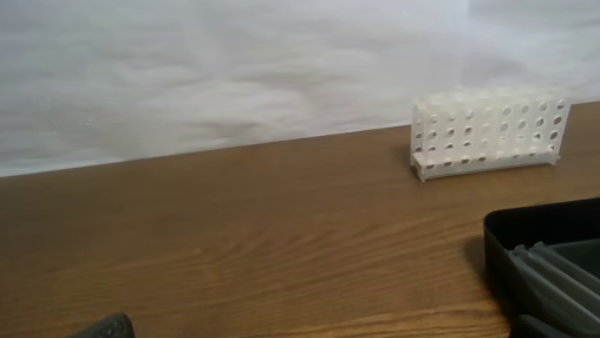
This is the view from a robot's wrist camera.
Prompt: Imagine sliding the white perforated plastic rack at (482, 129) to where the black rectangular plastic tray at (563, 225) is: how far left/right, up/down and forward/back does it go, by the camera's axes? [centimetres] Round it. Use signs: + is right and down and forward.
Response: (3, 11, -11)

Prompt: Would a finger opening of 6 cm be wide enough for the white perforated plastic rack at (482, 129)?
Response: no

